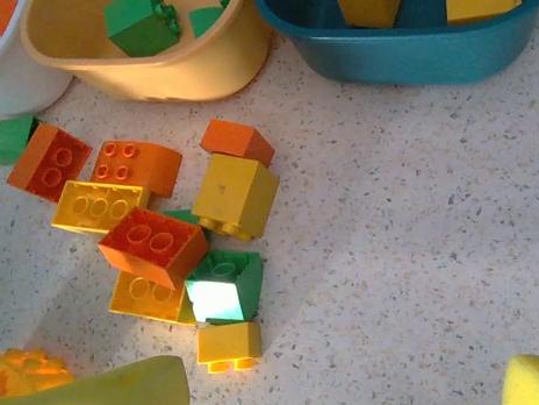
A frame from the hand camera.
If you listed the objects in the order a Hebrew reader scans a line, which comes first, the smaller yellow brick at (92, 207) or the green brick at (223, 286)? the green brick
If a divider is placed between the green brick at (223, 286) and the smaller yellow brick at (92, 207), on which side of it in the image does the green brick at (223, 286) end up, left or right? right
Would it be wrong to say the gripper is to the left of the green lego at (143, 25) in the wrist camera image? yes
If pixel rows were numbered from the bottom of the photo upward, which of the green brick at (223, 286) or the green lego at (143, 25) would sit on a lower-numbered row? the green brick
